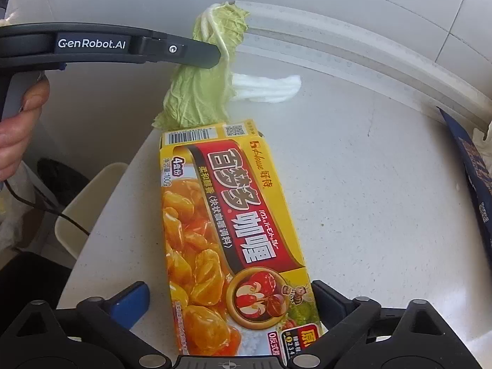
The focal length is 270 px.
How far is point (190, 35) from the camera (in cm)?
30.8
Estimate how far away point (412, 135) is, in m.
0.215
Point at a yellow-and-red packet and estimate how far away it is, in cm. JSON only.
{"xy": [242, 295], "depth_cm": 11.2}
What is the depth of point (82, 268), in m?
0.157
